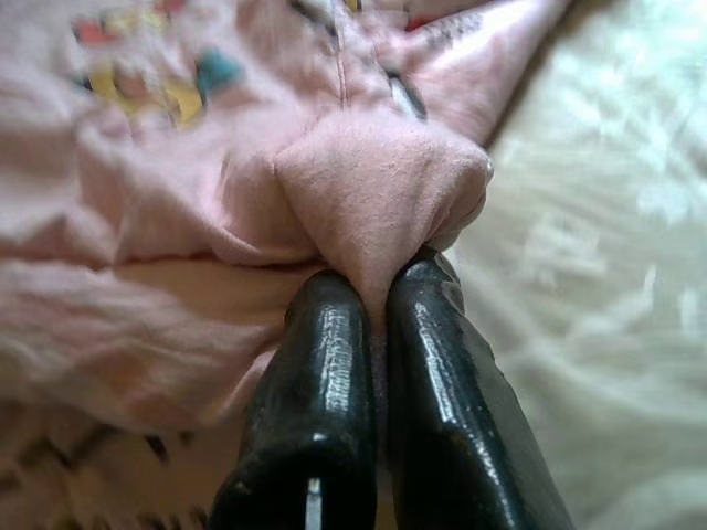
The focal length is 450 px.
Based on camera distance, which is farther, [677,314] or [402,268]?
[677,314]

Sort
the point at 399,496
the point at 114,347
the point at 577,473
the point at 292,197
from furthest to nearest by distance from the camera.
the point at 577,473 > the point at 114,347 > the point at 292,197 > the point at 399,496

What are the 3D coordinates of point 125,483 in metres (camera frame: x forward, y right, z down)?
(0.133, -0.068, 0.068)

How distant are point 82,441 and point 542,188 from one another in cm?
25.4

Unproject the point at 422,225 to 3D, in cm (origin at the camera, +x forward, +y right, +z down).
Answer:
(8.2, 1.4, -0.6)

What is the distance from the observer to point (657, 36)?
36.8 centimetres

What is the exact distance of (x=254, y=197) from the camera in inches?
4.03

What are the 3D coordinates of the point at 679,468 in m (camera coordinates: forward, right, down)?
(0.169, 0.128, 0.081)

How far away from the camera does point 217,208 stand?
0.118 m

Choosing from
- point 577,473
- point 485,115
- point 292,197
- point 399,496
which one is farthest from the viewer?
point 485,115

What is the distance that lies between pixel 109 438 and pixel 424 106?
239mm

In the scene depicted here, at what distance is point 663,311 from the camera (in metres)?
0.203

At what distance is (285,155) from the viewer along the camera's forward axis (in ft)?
0.311

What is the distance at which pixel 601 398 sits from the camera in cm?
18.5

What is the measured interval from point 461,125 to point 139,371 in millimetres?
233

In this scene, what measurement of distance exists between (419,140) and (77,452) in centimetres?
13.8

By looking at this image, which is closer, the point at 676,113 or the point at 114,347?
the point at 114,347

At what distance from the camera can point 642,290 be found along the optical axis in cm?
21.1

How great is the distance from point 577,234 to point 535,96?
0.137 meters

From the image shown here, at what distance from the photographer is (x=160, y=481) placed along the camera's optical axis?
0.131 m

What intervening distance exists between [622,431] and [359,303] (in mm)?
164

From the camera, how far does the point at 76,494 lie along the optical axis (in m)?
0.140

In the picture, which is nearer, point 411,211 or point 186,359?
point 411,211
